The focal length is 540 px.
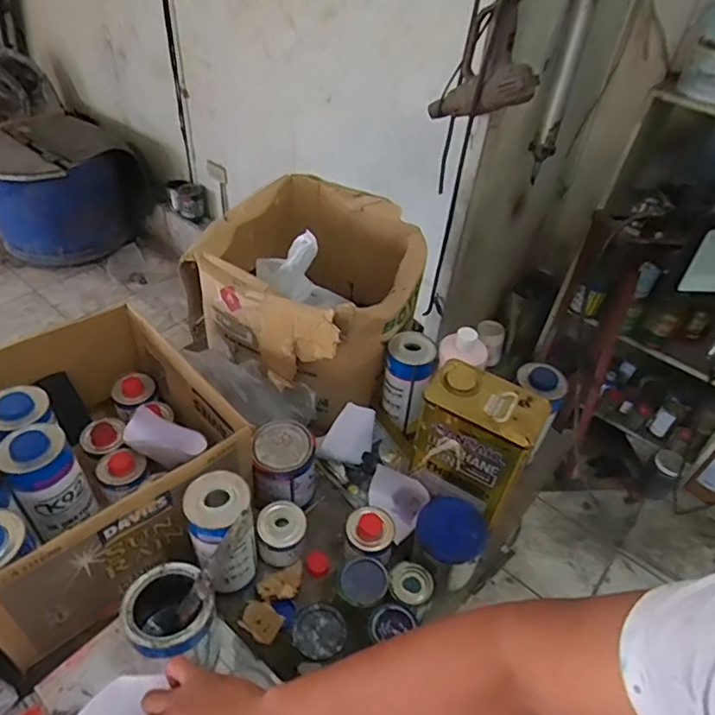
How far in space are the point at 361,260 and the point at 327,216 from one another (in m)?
0.12

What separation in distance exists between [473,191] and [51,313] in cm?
179.2

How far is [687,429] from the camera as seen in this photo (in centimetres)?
178.7

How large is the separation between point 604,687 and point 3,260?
9.196 feet

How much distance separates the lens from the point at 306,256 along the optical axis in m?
0.94

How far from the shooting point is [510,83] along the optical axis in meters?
1.07

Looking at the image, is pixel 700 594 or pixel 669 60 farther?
pixel 669 60

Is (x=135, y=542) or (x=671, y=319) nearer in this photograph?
(x=135, y=542)

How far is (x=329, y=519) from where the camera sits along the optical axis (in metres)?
0.89

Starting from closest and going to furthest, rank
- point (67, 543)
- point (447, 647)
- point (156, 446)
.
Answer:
point (447, 647) → point (67, 543) → point (156, 446)

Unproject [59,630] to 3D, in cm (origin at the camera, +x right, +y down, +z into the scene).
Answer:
(-38.9, 35.6, 70.4)

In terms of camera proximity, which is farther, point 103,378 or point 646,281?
point 646,281

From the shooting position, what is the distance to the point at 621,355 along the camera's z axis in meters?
1.90

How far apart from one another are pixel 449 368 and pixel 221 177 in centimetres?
182.8

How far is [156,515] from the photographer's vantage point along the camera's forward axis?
702mm

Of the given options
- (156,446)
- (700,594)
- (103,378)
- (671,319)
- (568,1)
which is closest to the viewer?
(700,594)

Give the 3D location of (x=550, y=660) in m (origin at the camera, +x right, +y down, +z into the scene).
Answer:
(0.123, 0.194, 0.345)

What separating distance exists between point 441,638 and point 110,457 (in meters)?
0.63

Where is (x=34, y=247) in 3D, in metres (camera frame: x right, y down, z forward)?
(-1.446, -0.492, 2.415)

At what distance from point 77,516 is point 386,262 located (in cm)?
72.7

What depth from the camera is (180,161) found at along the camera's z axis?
256.5 cm

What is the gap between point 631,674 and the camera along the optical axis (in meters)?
0.29

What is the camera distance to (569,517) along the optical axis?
1753 mm
